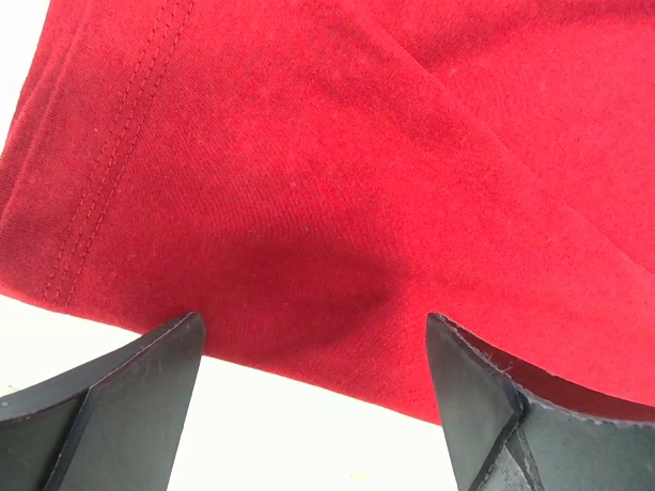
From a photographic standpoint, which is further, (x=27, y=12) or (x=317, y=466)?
(x=317, y=466)

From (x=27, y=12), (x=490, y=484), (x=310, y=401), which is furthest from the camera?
(x=310, y=401)

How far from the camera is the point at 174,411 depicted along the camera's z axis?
0.119 metres

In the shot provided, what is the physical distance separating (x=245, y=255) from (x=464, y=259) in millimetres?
91

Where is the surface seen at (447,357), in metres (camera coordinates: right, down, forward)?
(0.035, 0.033, 0.120)

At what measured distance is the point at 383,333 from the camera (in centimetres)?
17.7

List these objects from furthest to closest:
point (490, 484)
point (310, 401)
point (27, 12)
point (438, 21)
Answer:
point (310, 401)
point (438, 21)
point (27, 12)
point (490, 484)

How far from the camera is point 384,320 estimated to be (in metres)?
0.175

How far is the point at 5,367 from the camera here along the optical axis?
0.148 metres

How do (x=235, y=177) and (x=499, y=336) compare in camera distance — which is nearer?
(x=235, y=177)

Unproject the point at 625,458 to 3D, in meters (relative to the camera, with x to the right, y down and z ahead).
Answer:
(0.036, 0.026, 0.049)

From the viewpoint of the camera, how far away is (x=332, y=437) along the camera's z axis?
7.49 inches

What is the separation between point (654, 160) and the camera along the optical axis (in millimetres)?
182

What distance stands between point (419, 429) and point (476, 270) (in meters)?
0.084

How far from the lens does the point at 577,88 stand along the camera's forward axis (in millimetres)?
163

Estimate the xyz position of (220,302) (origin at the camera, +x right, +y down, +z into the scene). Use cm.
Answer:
(-4.0, 2.1, 15.7)

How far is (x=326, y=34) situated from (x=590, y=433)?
0.131 metres

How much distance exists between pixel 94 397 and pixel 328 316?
99 mm

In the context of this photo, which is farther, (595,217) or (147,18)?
(595,217)

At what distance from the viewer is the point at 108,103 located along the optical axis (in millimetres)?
130

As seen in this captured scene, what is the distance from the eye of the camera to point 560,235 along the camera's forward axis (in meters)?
0.182

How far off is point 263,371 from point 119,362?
8.2 centimetres
